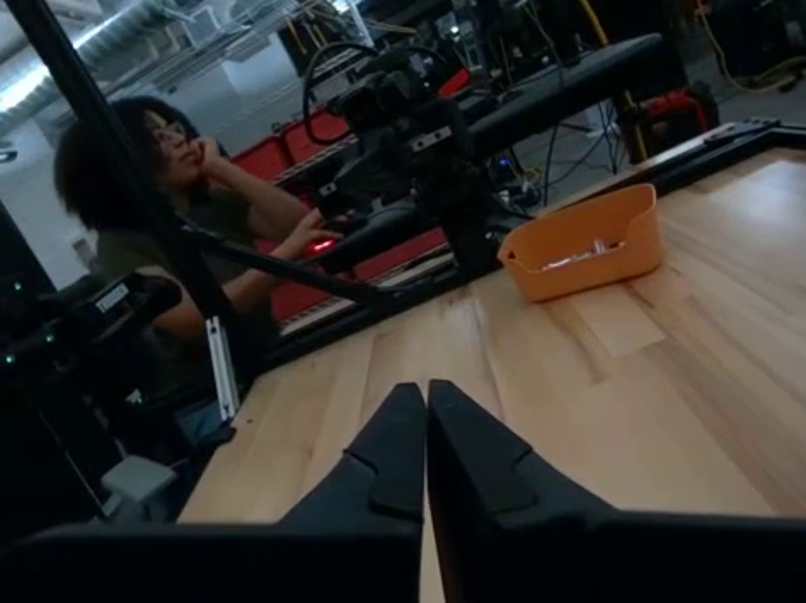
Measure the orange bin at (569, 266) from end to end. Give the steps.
Actual size ≈ 14.1 cm
Edges: (507, 269), (656, 224)
Size in the image = √((656 − 507)² + (269 − 224)²) = 156 px
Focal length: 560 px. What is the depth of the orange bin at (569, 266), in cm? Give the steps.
Depth = focal length × actual size ÷ size in the image = 560 × 14.1 ÷ 156 = 50.6 cm
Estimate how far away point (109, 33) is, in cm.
413.8
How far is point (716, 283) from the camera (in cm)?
44.8
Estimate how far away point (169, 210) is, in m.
0.748
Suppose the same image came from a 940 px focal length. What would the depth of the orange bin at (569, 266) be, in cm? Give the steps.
Depth = focal length × actual size ÷ size in the image = 940 × 14.1 ÷ 156 = 85.0 cm
